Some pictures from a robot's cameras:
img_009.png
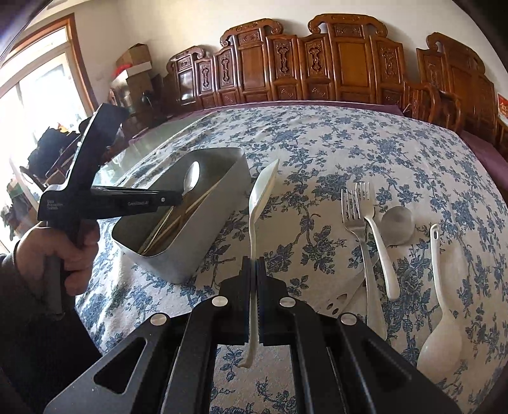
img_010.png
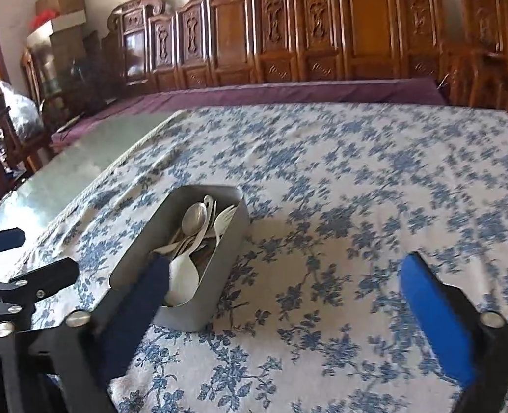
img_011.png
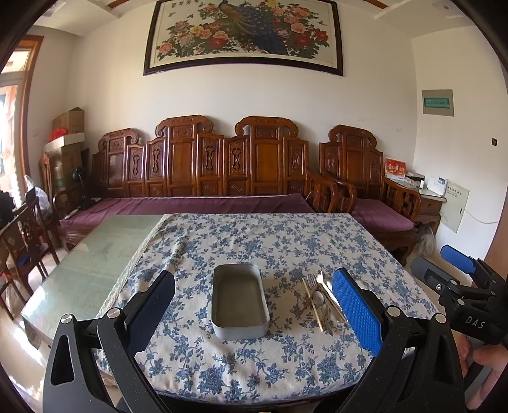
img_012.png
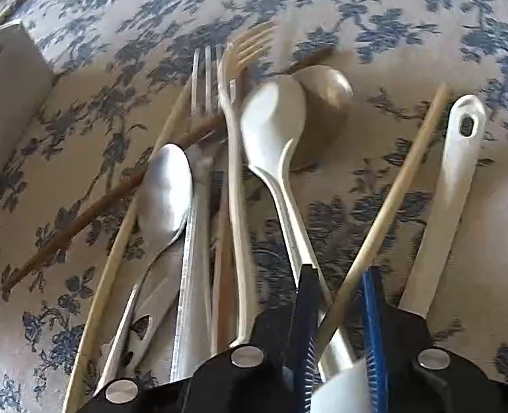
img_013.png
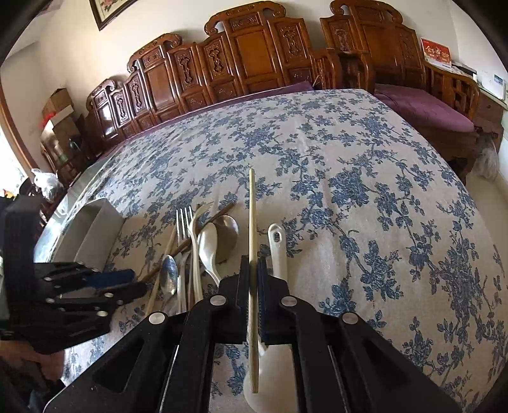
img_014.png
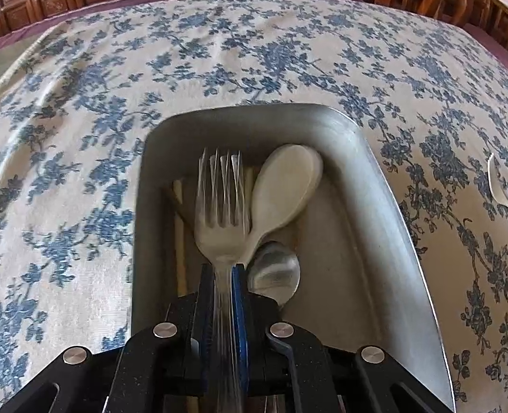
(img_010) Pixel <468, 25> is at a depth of 908mm.
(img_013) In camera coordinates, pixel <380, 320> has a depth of 112mm.
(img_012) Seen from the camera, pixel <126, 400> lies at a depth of 71mm.
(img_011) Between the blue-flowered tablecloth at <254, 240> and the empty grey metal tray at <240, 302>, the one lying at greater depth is the blue-flowered tablecloth.
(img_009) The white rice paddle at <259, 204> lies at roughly 137mm from the camera.
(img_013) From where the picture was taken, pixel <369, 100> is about 383mm away.
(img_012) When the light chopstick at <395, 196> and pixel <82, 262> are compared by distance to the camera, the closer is the light chopstick at <395, 196>.
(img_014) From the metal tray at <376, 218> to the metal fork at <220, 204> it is 84mm.
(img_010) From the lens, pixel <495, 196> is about 366mm away.
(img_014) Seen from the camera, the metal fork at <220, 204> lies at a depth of 151mm.
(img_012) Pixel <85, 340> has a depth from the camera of 154mm.
